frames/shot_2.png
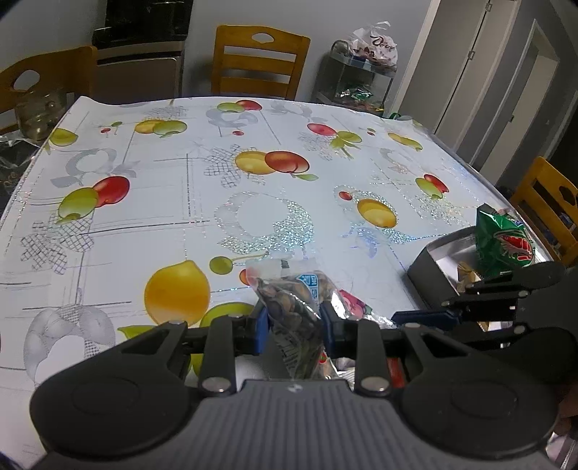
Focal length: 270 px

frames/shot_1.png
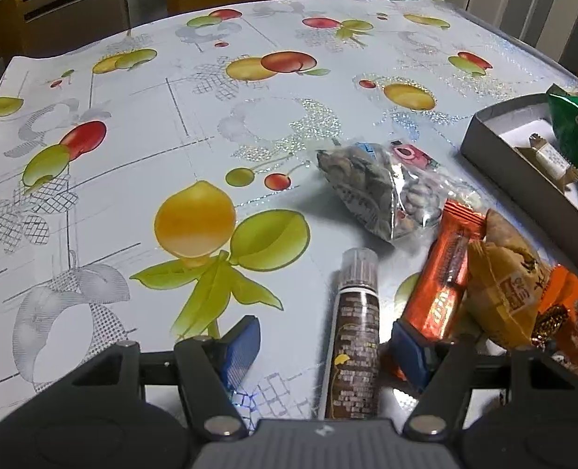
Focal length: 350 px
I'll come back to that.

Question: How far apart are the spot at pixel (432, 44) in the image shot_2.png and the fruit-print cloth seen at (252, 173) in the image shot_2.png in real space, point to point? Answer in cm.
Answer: 270.5 cm

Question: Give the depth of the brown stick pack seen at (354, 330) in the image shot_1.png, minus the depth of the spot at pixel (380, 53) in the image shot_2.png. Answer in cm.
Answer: -87.4 cm

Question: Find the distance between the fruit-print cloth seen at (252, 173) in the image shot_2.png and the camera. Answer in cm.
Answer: 32.0 cm

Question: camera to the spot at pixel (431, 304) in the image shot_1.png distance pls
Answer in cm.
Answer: 16.7 cm

